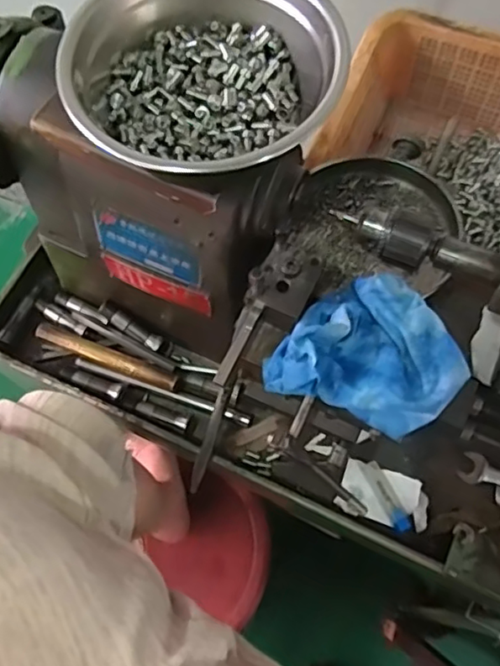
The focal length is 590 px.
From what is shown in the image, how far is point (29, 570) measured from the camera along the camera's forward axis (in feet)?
1.178

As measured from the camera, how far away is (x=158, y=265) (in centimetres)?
51.5

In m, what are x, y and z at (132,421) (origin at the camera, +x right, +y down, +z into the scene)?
(-0.117, 0.088, 0.593)

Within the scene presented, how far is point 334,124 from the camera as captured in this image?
60.5 cm

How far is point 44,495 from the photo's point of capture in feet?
1.449

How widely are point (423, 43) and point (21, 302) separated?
53.0 cm

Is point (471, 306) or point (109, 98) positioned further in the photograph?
point (471, 306)

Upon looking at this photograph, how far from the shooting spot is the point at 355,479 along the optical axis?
589 mm

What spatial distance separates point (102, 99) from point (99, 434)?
267mm

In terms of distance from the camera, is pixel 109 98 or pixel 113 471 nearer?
pixel 109 98

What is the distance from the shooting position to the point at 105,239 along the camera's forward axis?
0.518m

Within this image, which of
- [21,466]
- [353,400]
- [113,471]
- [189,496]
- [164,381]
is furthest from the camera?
[189,496]

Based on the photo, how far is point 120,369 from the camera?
2.001ft

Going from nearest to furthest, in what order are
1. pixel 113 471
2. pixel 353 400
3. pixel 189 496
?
1. pixel 353 400
2. pixel 113 471
3. pixel 189 496

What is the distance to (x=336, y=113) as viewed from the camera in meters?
0.606

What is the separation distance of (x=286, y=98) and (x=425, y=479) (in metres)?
0.384

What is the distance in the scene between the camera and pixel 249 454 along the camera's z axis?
60.2 centimetres

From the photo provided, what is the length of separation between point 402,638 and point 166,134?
3.475 feet

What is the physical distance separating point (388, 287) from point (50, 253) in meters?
0.395

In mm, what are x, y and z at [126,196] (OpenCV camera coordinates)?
(-94, -104, 451)

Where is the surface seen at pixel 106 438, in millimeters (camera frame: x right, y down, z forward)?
(-125, 92, 519)

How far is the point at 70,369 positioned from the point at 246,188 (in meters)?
0.331
